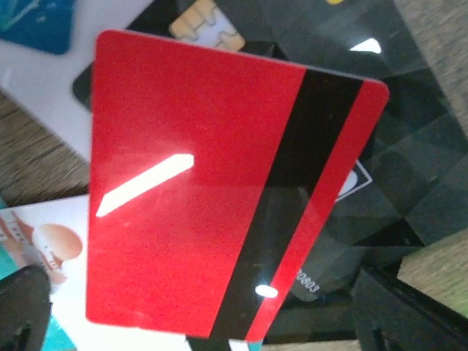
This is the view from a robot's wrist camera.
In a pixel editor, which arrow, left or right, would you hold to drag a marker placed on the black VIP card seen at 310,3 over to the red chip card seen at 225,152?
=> left
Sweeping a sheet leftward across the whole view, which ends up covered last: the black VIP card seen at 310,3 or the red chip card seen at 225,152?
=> the red chip card
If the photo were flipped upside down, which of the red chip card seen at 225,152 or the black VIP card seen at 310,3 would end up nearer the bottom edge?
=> the black VIP card
